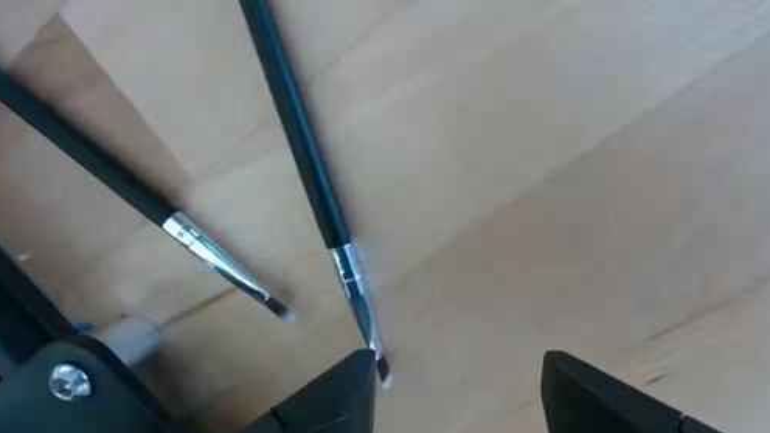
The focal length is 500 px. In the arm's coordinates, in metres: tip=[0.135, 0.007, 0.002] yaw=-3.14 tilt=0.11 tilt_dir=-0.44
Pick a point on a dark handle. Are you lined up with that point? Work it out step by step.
Dark handle: pixel (31, 109)
Going straight down, the gripper lands at: (458, 336)
Offset right in the picture ≈ -0.103 m
Offset up in the picture ≈ 0.055 m
Picture right, in the arm's axes = (cos(yaw), sin(yaw)) = (cos(-3.14), sin(-3.14)) = (-1.000, -0.002)
Picture up, in the arm's axes = (-sin(yaw), cos(yaw)) = (0.002, -1.000)
Move = offset right × picture right + offset up × picture up = -0.103 × (-1.000, -0.002) + 0.055 × (0.002, -1.000) = (0.103, -0.055) m
New position = tip + move = (0.135, 0.007) + (0.103, -0.055) = (0.238, -0.048) m
Length of the move = √(0.103² + (-0.055)²) = 0.117 m
Lined up (within 0.02 m)? 0.117 ≥ 0.02, so no
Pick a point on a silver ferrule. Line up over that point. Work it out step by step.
Silver ferrule: pixel (342, 255)
Going straight down, the gripper lands at: (458, 336)
Offset right in the picture ≈ -0.029 m
Offset up in the picture ≈ 0.021 m
Picture right, in the arm's axes = (cos(yaw), sin(yaw)) = (cos(-3.14), sin(-3.14)) = (-1.000, -0.002)
Picture up, in the arm's axes = (-sin(yaw), cos(yaw)) = (0.002, -1.000)
Move = offset right × picture right + offset up × picture up = -0.029 × (-1.000, -0.002) + 0.021 × (0.002, -1.000) = (0.029, -0.021) m
New position = tip + move = (0.135, 0.007) + (0.029, -0.021) = (0.164, -0.014) m
Length of the move = √(0.029² + (-0.021)²) = 0.036 m
Lined up before the move (within 0.02 m)? 0.036 ≥ 0.02, so no
